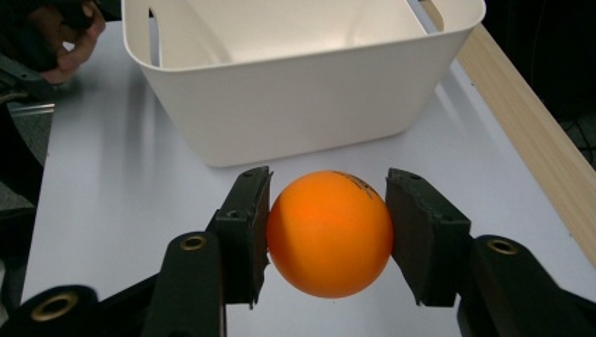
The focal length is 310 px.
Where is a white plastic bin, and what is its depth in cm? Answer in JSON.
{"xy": [286, 77], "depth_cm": 21.1}
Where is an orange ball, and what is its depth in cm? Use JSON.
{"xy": [329, 228], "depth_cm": 7.3}
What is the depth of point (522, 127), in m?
0.39
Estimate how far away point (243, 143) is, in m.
0.28
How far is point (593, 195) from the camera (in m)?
0.34
